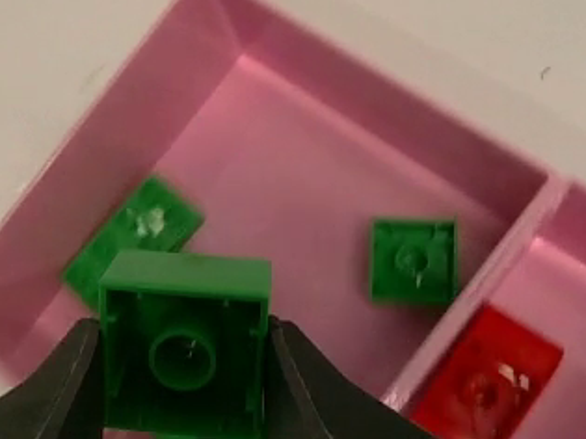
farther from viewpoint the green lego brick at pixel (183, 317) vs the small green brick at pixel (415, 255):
small green brick
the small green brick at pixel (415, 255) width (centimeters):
3
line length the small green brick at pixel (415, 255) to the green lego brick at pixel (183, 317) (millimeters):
160
